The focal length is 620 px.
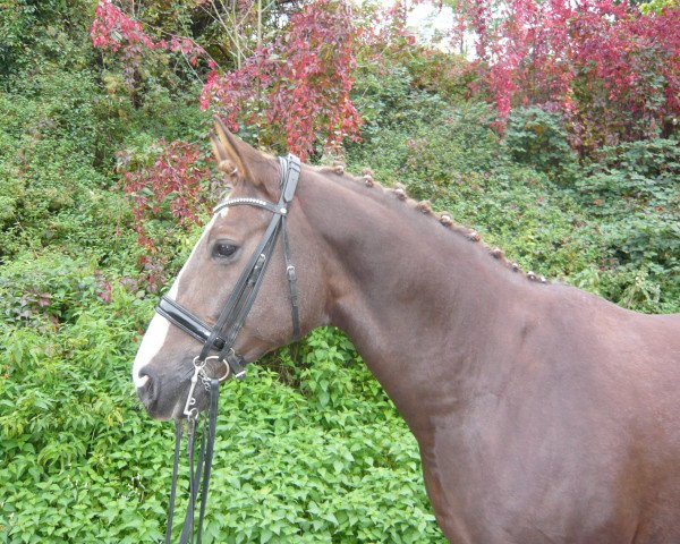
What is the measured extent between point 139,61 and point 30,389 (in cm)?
584

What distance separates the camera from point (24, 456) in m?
4.02

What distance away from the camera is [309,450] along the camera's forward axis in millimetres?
4293

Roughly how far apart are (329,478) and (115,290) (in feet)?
7.97

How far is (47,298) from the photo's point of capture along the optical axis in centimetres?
511

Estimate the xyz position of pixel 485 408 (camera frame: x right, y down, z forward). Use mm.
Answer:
(524, 491, 2213)

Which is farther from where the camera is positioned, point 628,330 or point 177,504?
point 177,504

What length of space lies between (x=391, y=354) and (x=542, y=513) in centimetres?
74

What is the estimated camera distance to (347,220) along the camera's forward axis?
2232 millimetres

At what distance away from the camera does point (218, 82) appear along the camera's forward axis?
5.92m

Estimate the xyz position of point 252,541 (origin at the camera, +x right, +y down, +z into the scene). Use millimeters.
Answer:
(-516, 1581, 3613)

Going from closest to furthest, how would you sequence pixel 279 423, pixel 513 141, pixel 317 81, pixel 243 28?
1. pixel 279 423
2. pixel 317 81
3. pixel 243 28
4. pixel 513 141

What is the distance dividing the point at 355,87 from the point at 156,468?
273 inches

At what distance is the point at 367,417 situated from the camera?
16.5ft

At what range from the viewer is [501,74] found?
902 cm

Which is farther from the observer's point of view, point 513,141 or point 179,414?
point 513,141

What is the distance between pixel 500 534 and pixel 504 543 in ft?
0.11

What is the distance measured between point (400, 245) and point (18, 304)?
13.0 ft

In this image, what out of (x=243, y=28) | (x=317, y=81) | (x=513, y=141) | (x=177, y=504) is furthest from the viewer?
(x=513, y=141)

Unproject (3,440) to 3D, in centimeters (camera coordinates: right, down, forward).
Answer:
(-225, 113, 411)

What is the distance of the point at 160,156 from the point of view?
5816 mm

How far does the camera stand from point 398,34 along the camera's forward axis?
1059 cm
